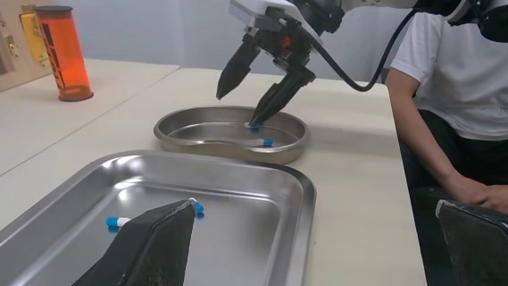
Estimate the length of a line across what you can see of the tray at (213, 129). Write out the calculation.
True size ~ 17.7 cm
Endpoints: (157, 122), (307, 141)
Apparent size = sqrt((307 - 157)**2 + (141 - 122)**2) = 151 px
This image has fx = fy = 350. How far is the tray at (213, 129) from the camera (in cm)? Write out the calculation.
Distance from the camera = focal length * true size / apparent size = 350 * 17.7 / 151 = 41.0 cm
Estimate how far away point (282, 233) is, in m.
0.280
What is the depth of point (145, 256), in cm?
6.7
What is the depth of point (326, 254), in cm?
26.8
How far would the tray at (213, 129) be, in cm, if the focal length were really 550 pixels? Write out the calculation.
Distance from the camera = focal length * true size / apparent size = 550 * 17.7 / 151 = 64.5 cm
